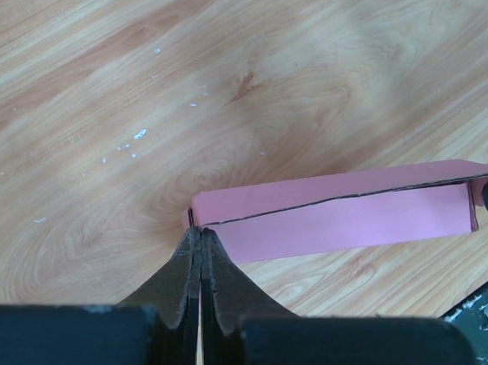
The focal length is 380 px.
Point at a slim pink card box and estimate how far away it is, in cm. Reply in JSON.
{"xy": [401, 204], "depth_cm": 15.9}
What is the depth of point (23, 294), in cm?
22.2
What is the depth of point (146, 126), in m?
0.233
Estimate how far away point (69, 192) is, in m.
0.227
